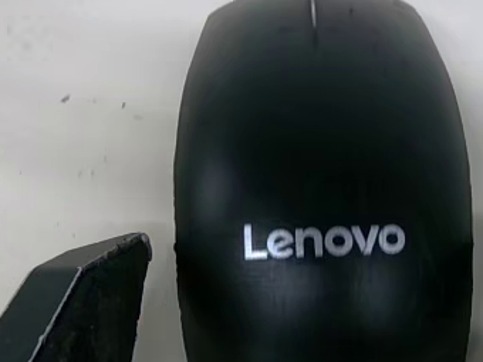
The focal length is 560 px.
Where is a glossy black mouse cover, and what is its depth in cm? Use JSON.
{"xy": [326, 205], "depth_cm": 8.8}
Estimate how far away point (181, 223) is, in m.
0.101
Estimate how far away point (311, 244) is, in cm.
8.7
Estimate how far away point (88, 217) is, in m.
0.119
